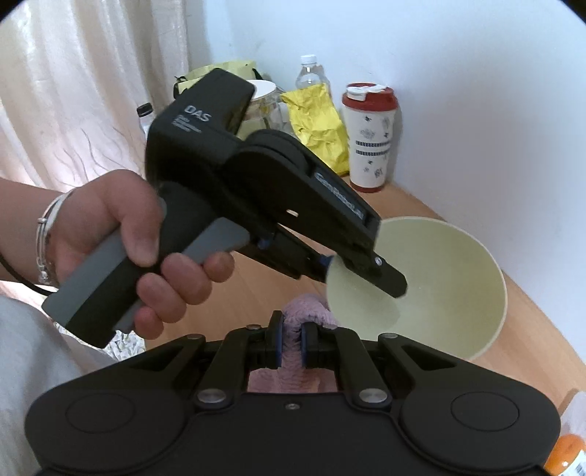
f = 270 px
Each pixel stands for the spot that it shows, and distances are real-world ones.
1. Tell me how far it is between the spot at <181, 42> and the spot at <314, 63>. No need to be exact.
0.64 meters
2. is the spot at <448, 179> behind the spot at <227, 215> depth-wise
yes
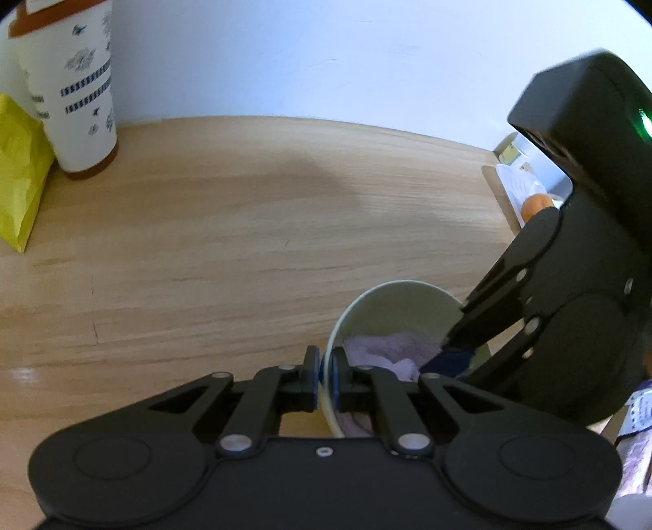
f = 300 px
3. Tell me how far it is between the spot at <148, 87> and the spot at <360, 53>. No need to be exact.
0.27 meters
4. is the spot at <252, 29> behind the spot at <360, 53> depth-wise
no
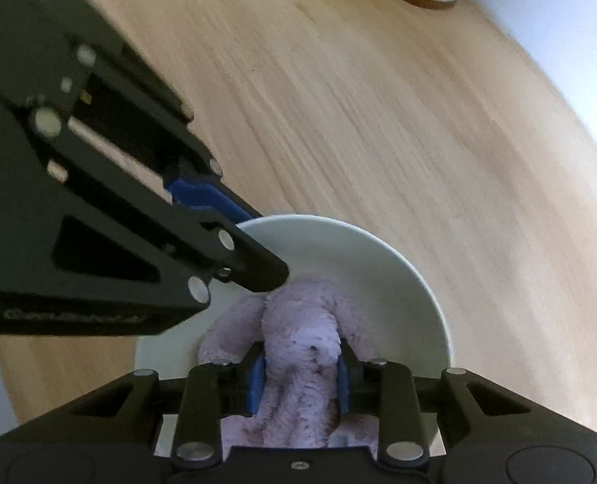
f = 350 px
5. Tell me how far it is between the spot at <121, 2> and the spot at <456, 152>. No need to be exact.
0.31 meters
6. is the spot at <457, 33> behind the spot at <313, 192> depth-wise
yes
